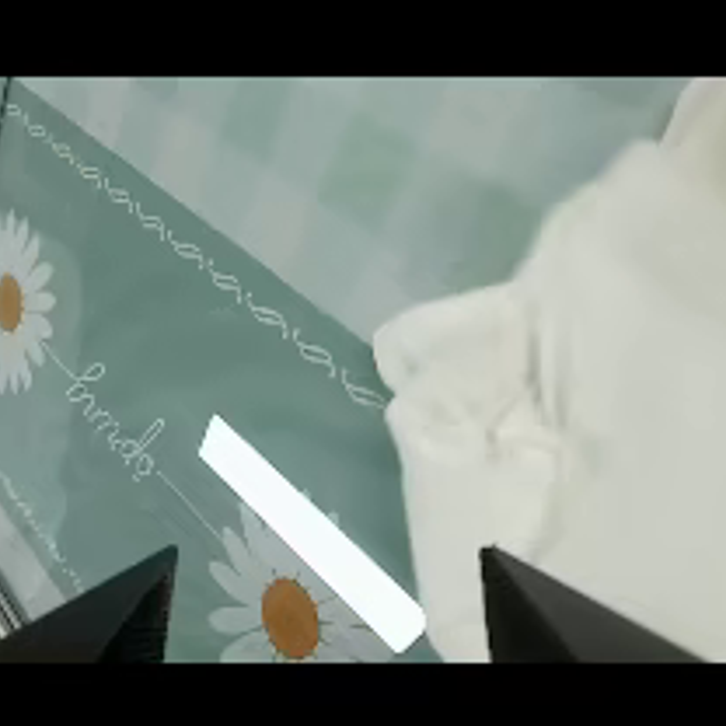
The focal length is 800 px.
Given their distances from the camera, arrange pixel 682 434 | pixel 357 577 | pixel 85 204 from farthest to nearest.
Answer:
pixel 85 204
pixel 357 577
pixel 682 434

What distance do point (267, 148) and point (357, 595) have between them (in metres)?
0.198

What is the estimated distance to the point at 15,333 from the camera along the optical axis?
0.530 metres

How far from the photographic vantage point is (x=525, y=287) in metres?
0.270

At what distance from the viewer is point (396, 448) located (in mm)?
319

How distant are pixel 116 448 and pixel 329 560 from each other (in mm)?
172

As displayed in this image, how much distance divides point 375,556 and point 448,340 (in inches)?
3.91

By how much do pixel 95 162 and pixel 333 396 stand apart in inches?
8.73

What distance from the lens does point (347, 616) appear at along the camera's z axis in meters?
0.339

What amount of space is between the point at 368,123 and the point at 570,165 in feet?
0.293

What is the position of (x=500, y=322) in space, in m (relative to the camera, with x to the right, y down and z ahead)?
(0.047, -0.014, 0.277)

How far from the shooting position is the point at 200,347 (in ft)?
1.308

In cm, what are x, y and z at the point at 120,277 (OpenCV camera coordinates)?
(-13.5, -4.8, 44.4)

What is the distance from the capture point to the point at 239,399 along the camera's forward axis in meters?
0.380

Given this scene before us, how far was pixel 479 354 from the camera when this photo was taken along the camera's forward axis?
0.284 m

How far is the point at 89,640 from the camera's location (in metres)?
0.135

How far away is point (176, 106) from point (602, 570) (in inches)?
11.48

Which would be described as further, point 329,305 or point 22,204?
point 22,204

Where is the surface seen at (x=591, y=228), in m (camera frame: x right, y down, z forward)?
(0.070, -0.041, 0.254)

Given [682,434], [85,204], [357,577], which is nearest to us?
[682,434]

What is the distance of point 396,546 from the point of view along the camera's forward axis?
32.1cm

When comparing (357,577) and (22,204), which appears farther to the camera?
(22,204)

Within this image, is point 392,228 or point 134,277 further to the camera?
point 134,277
